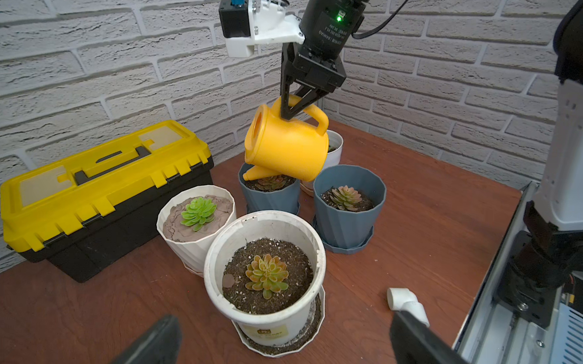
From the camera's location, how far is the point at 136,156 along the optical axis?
456mm

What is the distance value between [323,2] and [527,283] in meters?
0.53

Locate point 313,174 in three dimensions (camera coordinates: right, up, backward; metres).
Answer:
(0.036, 0.010, -0.370)

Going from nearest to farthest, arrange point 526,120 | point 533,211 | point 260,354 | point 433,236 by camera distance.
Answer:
point 260,354, point 533,211, point 433,236, point 526,120

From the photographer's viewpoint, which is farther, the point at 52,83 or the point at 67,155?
the point at 67,155

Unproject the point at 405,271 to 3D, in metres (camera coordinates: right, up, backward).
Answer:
(0.223, -0.166, -0.437)

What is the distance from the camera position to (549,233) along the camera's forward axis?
0.35m

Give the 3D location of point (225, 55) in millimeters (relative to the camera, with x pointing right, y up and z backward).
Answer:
(-192, 343, -666)

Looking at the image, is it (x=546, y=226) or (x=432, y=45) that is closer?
(x=546, y=226)

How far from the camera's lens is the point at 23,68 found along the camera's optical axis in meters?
0.41

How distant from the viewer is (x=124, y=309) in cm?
39.5

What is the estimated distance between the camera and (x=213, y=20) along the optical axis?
0.61 metres

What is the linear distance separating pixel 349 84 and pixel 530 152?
571 millimetres

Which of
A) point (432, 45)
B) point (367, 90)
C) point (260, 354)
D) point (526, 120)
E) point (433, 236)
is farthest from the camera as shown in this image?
point (367, 90)

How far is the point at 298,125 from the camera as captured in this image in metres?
0.35

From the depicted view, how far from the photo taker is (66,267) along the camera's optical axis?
0.40 meters

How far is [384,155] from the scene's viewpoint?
0.74 meters

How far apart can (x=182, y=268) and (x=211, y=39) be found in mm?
554

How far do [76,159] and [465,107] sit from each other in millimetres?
974

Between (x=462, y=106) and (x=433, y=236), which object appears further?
(x=462, y=106)

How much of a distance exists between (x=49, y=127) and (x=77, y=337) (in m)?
0.40

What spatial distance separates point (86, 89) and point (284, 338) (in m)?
0.61

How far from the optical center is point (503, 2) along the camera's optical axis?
0.53m
